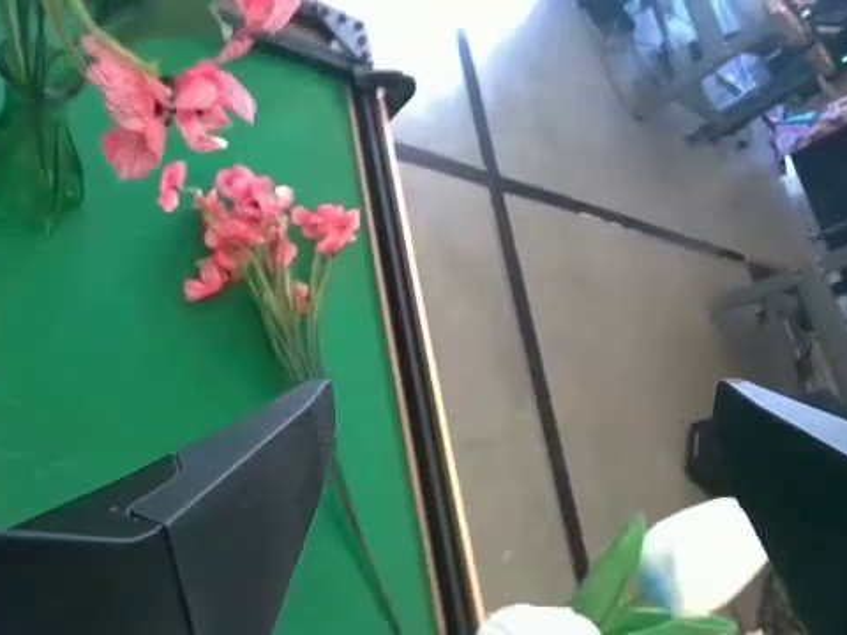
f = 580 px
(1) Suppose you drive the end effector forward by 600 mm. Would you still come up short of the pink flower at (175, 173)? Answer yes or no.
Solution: No.
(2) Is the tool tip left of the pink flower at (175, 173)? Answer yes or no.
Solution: No.
